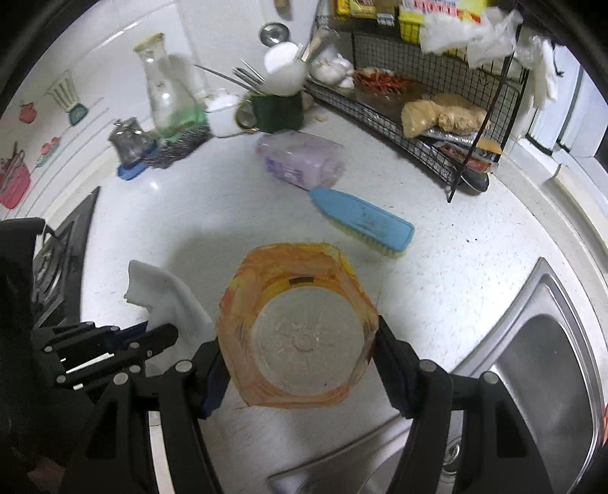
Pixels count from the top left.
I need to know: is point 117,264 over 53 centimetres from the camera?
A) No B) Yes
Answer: A
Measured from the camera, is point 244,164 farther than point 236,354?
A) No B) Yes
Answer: B
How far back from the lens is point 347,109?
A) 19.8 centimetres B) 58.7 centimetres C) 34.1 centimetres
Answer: C
